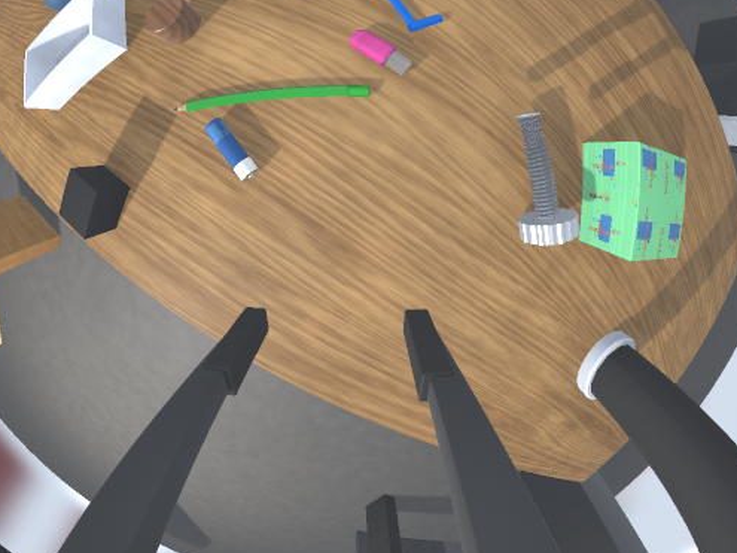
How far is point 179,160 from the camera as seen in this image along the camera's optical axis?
0.18m

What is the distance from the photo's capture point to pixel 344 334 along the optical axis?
240 millimetres

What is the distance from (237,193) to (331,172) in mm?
71

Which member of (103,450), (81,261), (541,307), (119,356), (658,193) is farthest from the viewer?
(103,450)

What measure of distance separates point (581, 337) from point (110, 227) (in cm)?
47.1

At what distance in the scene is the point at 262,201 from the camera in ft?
0.66

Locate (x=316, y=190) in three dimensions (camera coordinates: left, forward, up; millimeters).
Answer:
(37, 201, 61)

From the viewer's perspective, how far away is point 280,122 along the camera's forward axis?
0.600 feet

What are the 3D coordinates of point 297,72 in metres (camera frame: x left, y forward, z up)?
(0.050, 0.171, 0.143)

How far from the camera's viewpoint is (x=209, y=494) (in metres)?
1.33

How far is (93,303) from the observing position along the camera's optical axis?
34.50 inches

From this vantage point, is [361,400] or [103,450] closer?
[361,400]

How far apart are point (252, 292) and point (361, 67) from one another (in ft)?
0.62

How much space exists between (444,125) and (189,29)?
8.29 inches

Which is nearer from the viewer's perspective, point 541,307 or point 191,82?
point 191,82

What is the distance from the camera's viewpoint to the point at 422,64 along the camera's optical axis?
17.3 centimetres

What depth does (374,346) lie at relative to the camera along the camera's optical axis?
24.5 cm
